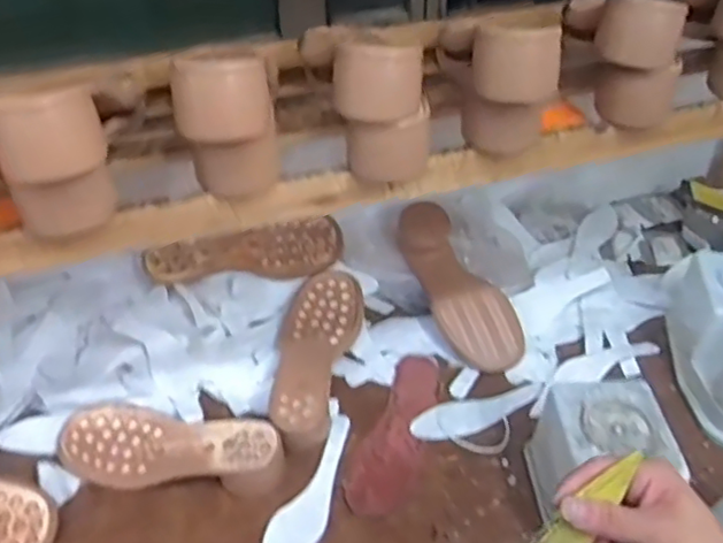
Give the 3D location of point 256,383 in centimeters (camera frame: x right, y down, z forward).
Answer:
(-11.9, 12.7, 79.4)

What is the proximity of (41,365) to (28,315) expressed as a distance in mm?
60

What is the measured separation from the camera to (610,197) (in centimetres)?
105.3

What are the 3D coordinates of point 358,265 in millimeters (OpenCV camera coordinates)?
(-4, -8, 897)

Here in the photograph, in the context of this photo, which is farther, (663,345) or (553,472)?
(663,345)

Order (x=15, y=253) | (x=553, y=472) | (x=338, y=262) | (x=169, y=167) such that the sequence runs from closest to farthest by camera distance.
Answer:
(x=15, y=253), (x=169, y=167), (x=553, y=472), (x=338, y=262)

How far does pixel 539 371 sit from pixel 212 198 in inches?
18.05

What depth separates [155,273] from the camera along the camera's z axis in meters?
0.824

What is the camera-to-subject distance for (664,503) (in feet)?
1.442

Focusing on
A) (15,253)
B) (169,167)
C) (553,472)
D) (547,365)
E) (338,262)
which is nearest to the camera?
(15,253)

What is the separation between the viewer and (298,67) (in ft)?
2.114

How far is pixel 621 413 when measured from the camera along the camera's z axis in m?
0.629

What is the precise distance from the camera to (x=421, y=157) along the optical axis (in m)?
0.544

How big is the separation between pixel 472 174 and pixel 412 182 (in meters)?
0.054

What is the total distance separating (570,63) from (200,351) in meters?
0.513

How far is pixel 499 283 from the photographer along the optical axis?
2.907ft

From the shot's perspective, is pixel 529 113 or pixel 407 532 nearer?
pixel 529 113

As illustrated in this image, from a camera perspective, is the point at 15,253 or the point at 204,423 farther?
the point at 204,423

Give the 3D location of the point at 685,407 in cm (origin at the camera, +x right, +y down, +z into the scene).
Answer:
(35.6, 14.9, 76.0)

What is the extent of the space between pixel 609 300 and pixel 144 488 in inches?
23.01

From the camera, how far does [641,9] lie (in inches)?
21.03

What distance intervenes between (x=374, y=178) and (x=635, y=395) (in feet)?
1.061

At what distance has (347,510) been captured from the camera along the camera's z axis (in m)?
0.686
